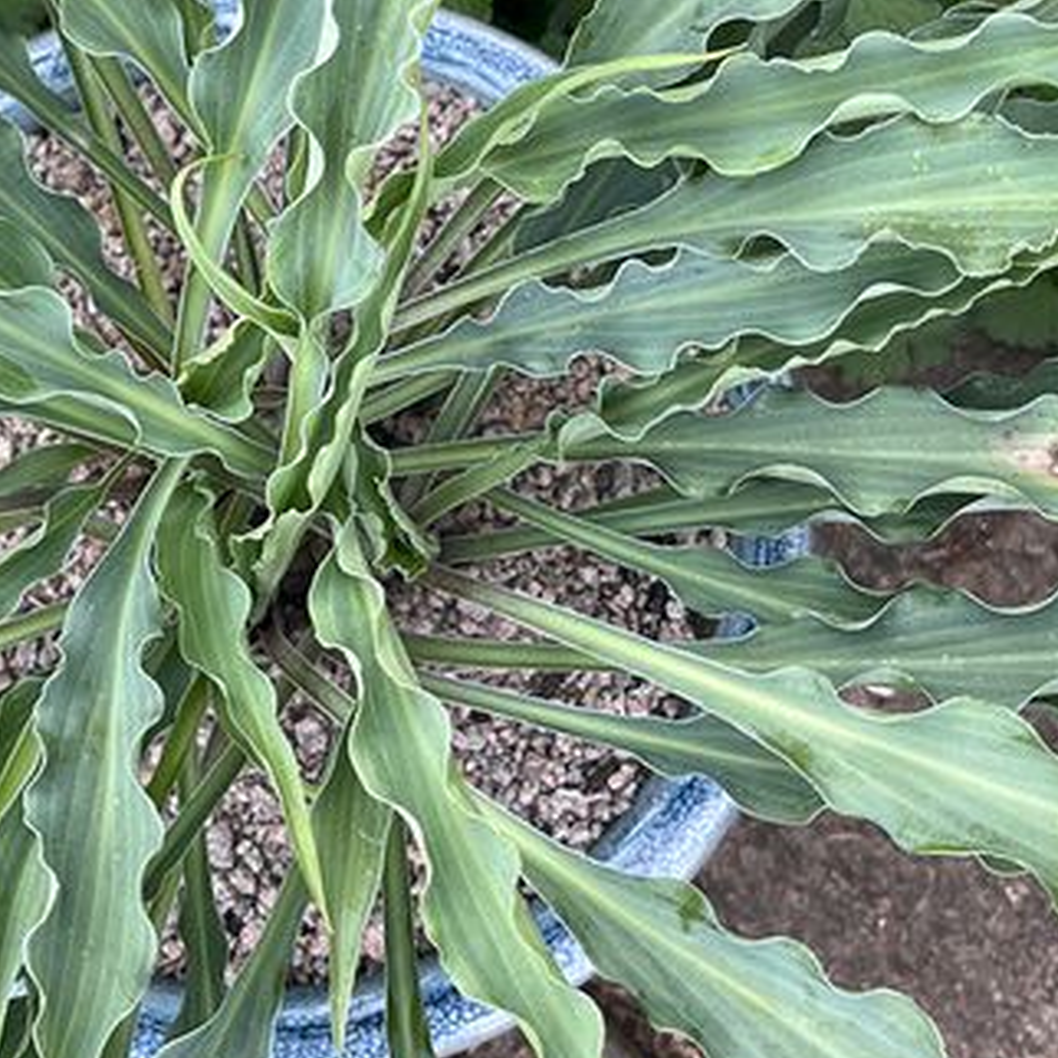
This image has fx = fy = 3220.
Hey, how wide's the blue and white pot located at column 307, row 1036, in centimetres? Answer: Maybe 30 cm.
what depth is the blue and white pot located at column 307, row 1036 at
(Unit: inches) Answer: I'd estimate 37 in.
